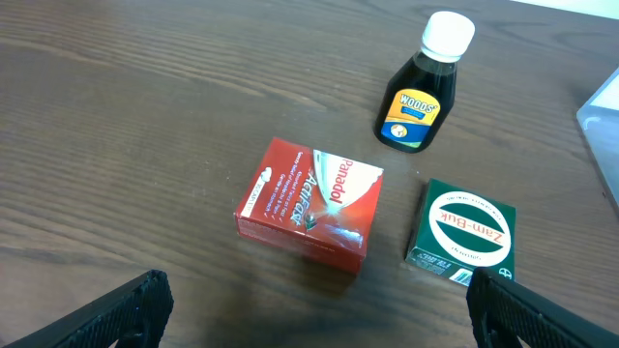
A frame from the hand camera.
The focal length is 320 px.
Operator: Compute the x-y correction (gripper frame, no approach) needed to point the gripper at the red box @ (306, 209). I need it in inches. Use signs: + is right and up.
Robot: (-0.1, -1.5)
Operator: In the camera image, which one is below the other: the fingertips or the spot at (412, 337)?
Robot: the spot at (412, 337)
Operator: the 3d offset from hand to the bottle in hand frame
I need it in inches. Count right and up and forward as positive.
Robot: (3.2, 0.7, 6.6)
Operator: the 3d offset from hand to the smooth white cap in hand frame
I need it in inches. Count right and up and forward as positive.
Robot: (3.6, 2.7, 6.1)
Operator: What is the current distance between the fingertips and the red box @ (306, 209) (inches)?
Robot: 4.3
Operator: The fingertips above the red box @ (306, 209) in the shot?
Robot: no
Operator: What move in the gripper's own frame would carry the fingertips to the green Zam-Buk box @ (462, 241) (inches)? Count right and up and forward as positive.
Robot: (3.9, -2.3, 3.8)
